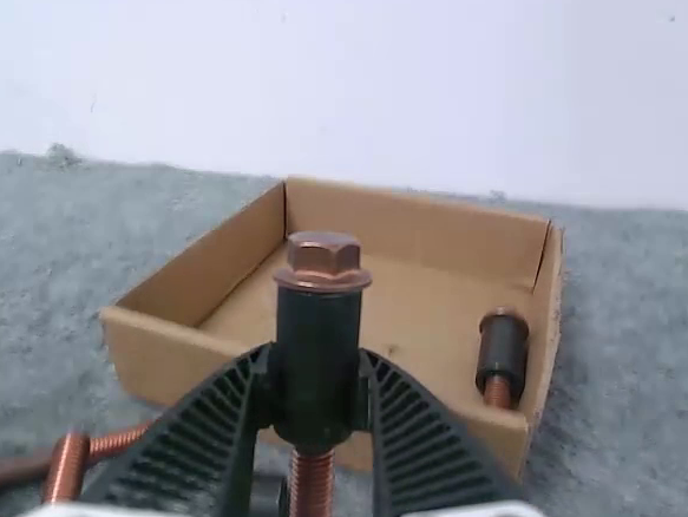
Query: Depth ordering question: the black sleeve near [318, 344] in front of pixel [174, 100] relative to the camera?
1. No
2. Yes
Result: 2. Yes
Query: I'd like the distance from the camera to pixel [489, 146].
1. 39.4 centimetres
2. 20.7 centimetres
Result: 1. 39.4 centimetres
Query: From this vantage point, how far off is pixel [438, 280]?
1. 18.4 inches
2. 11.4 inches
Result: 2. 11.4 inches
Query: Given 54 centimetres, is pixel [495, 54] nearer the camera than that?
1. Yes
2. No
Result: 1. Yes
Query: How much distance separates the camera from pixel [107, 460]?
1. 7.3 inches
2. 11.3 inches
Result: 1. 7.3 inches
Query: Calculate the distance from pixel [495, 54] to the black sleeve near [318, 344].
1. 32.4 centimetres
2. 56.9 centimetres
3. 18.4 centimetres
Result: 1. 32.4 centimetres
